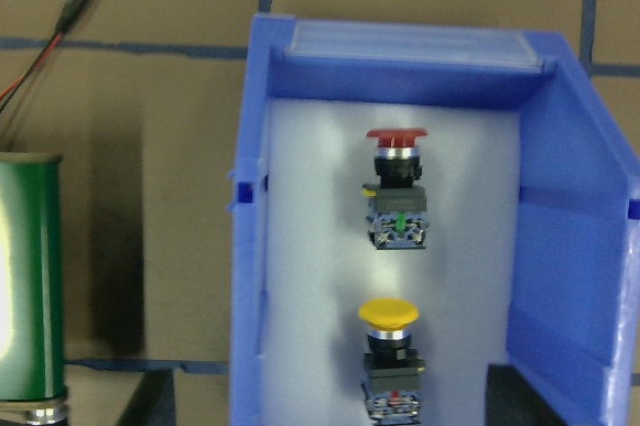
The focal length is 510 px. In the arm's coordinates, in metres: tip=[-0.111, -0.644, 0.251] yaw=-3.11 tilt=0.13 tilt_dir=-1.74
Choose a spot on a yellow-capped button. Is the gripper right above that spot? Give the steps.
Yellow-capped button: pixel (383, 313)
Where the gripper would land: (300, 279)
Error right in the picture ≈ 0.055 m
Error up in the picture ≈ -0.021 m
Picture right, in the arm's axes = (cos(yaw), sin(yaw)) = (cos(-3.11), sin(-3.11)) = (-1.000, -0.032)
Picture up, in the arm's axes = (-sin(yaw), cos(yaw)) = (0.032, -1.000)
Move = error right × picture right + error up × picture up = 0.055 × (-1.000, -0.032) + (-0.021) × (0.032, -1.000) = (-0.056, 0.019) m
Goal = tip + move = (-0.111, -0.644) + (-0.056, 0.019) = (-0.167, -0.625) m
Length of the move = √((-0.056)² + 0.019²) = 0.059 m
Lined up (within 0.02 m)? 0.059 ≥ 0.02, so no
